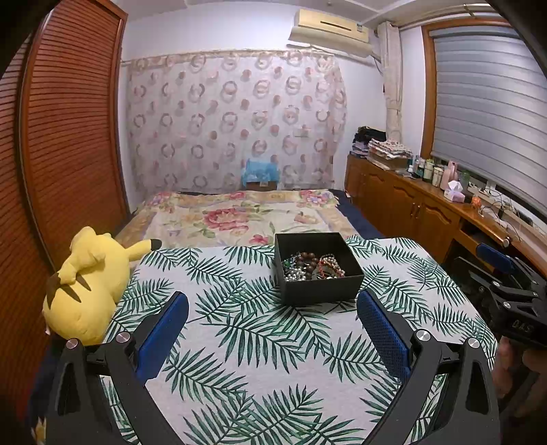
How far is the floral bedspread at (x=232, y=215) from me, looking through this camera? roughly 1.22 metres
How far apart are the floral bedspread at (x=232, y=215) and the leaf-print cloth tabletop at (x=273, y=342) in real space, point to point? roughly 1.02 metres
In terms of distance from the camera, does the spot at (x=263, y=90) exceed the leaf-print cloth tabletop at (x=273, y=342)? yep
In this picture, how far from the camera is the spot at (x=391, y=213)? roughly 1.58 metres
